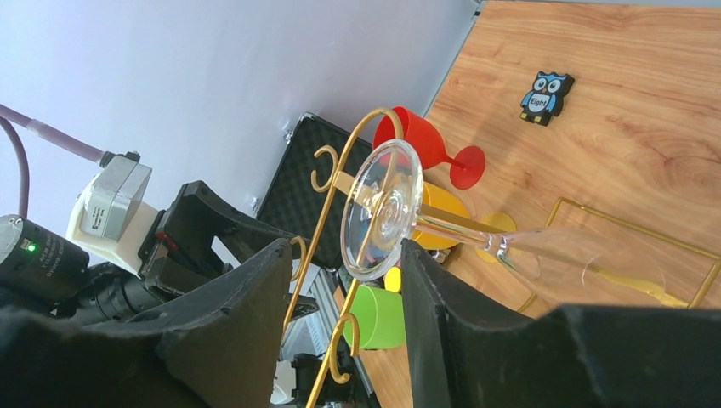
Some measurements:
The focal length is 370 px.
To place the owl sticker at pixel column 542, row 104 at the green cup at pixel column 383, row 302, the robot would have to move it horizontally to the left in the image.
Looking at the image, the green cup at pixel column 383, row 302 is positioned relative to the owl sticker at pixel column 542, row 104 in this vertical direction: down.
